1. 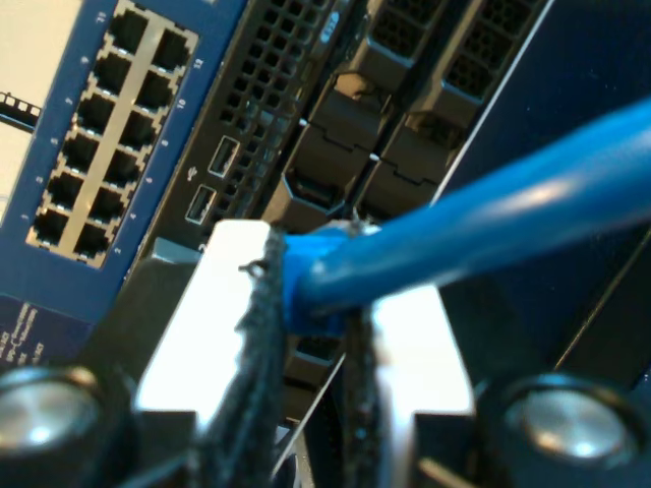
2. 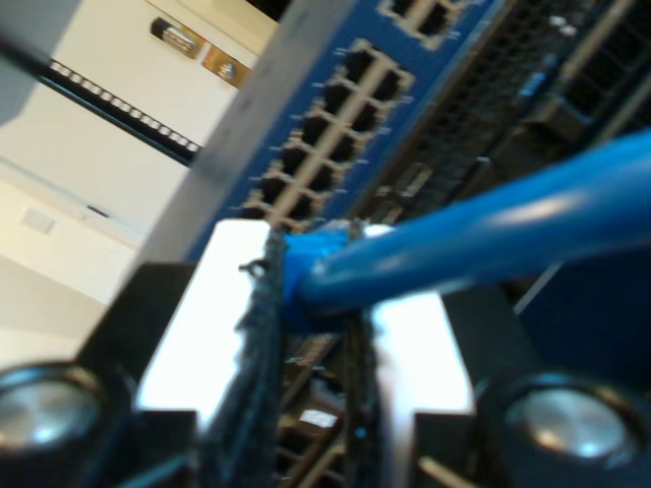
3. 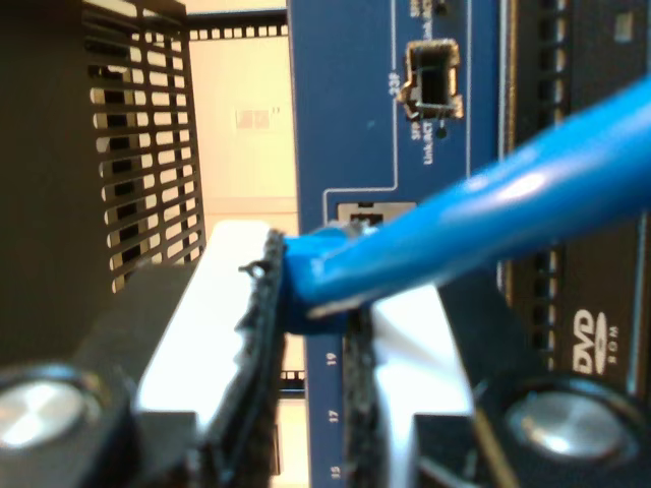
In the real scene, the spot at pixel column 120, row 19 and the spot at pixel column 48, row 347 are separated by 209 millimeters, point to point.
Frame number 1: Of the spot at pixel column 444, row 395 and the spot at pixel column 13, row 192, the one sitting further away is the spot at pixel column 13, row 192.
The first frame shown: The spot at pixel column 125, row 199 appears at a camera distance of 224 millimeters.
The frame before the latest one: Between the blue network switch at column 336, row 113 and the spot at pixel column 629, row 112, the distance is 112 millimeters.
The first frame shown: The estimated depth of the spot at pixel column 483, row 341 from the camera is 78 millimeters.
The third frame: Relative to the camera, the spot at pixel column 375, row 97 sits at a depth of 131 millimeters.
